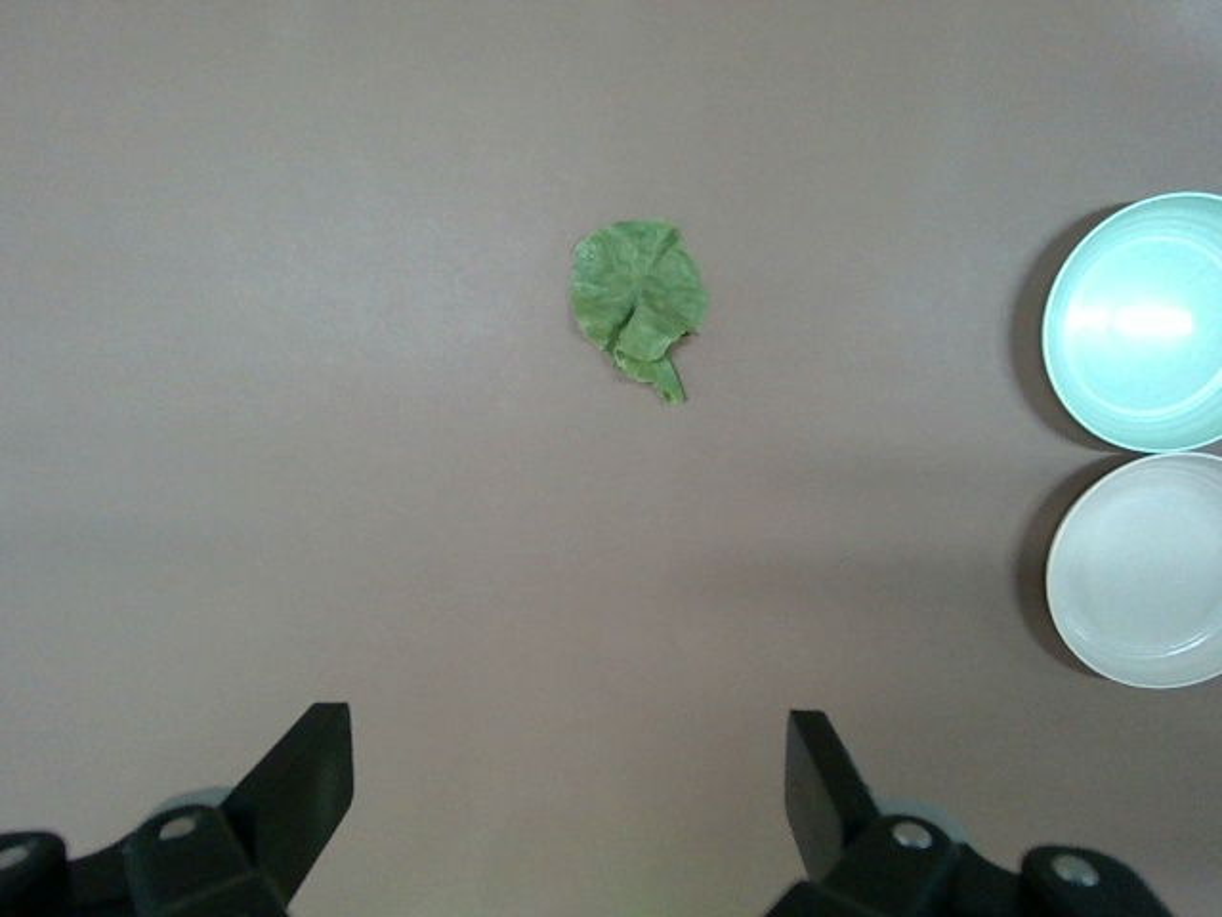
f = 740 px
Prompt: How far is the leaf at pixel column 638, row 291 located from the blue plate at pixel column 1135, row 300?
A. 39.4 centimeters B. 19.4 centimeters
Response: A

